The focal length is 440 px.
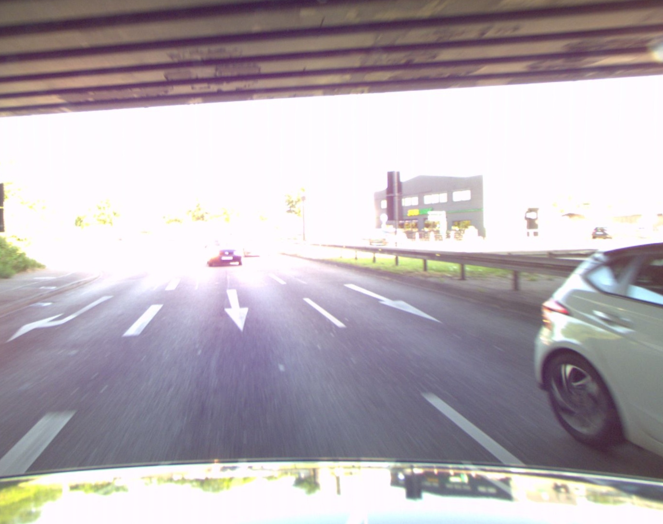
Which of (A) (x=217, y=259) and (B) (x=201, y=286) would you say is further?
(A) (x=217, y=259)

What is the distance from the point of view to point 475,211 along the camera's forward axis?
5283 centimetres

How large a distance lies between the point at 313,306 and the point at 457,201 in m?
47.9

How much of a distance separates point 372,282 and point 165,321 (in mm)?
7193

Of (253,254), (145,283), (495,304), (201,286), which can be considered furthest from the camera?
(253,254)

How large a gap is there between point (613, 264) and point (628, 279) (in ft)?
1.30

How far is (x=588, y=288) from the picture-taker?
3589mm

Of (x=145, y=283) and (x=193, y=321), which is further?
(x=145, y=283)

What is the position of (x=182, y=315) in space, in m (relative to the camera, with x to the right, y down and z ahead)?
(-3.08, 1.10, 8.59)

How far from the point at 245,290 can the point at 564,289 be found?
31.1 ft

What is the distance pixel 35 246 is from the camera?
4630 centimetres

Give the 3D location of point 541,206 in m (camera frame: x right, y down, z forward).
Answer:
(22.75, -6.42, 55.19)

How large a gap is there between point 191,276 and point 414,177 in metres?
47.3

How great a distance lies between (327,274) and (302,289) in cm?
394

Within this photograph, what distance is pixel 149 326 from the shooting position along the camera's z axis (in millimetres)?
7606

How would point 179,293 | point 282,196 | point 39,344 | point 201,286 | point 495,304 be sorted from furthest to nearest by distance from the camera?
point 282,196
point 201,286
point 179,293
point 495,304
point 39,344

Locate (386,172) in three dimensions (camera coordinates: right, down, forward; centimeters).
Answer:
(183, -326, 1651)

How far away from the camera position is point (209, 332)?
711cm

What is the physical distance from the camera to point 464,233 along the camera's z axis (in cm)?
4995

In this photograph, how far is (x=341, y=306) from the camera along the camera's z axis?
9678mm

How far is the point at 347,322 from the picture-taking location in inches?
315

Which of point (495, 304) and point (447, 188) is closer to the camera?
point (495, 304)

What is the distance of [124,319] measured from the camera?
8.24 m
